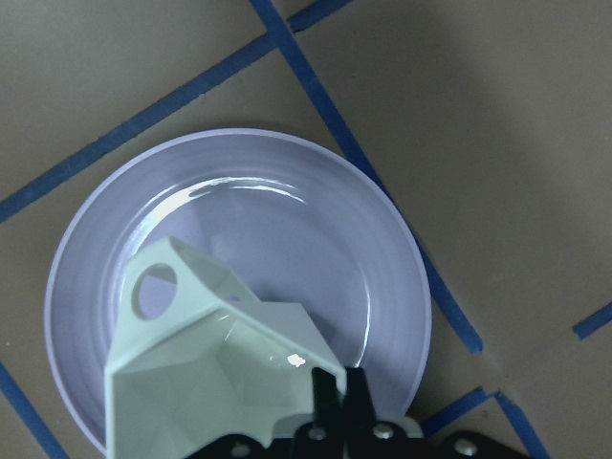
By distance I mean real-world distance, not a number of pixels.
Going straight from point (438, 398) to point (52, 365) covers twenty-two centimetres.
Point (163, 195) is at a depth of twenty-four centimetres.
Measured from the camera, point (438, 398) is twenty-six centimetres away.
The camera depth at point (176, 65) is twenty-four centimetres.
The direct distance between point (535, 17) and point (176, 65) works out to twenty centimetres.
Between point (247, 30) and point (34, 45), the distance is twelve centimetres.
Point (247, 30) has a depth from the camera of twenty-four centimetres.
